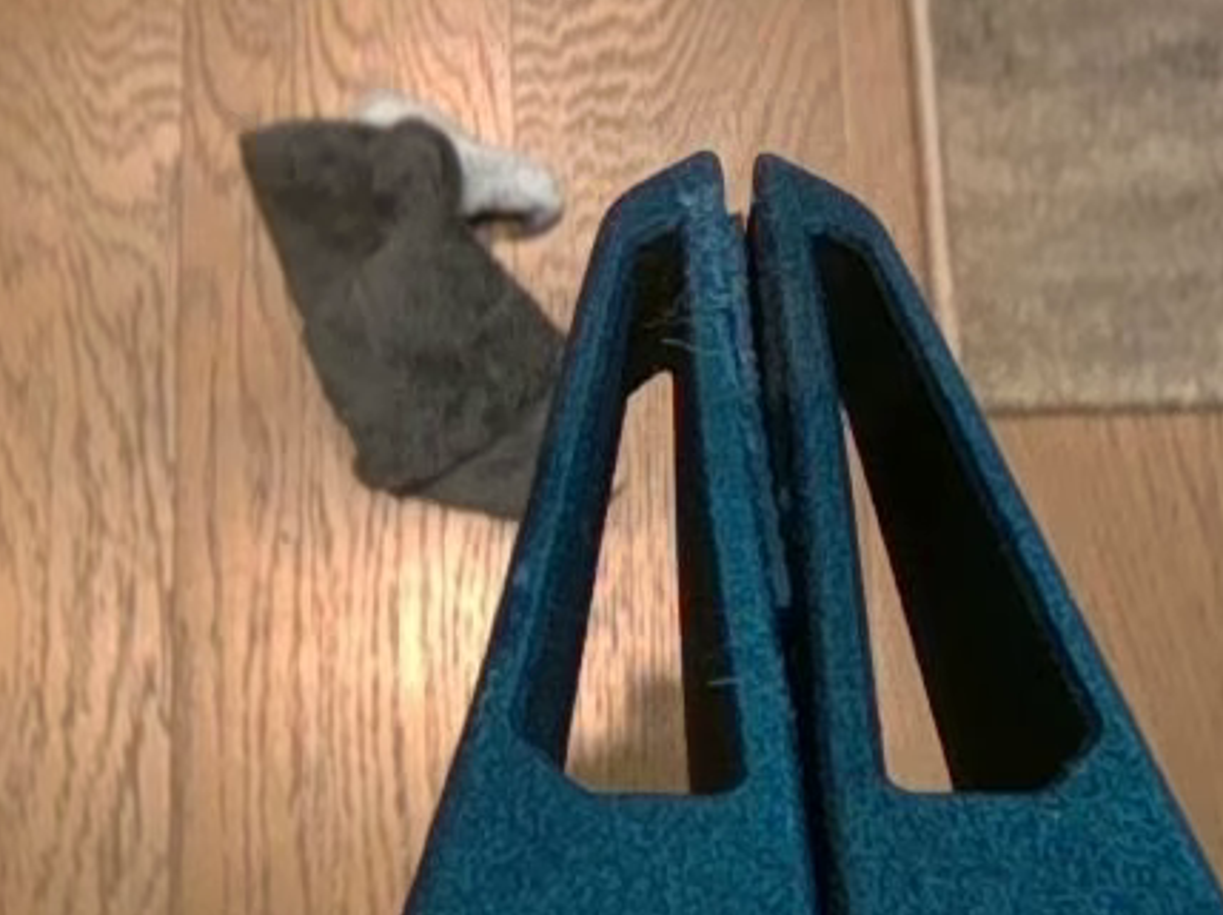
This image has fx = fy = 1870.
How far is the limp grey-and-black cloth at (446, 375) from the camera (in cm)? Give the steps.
Physical span ≈ 15.4 cm
Endpoints: (355, 124), (497, 515)
Span in pixels = √((497 - 355)² + (515 - 124)²) = 416 px
Distance from the camera = focal length × physical span / span in pixels = 1870 × 15.4 / 416 = 69.2 cm
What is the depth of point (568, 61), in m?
0.721
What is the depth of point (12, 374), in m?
0.693
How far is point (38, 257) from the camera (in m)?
0.702
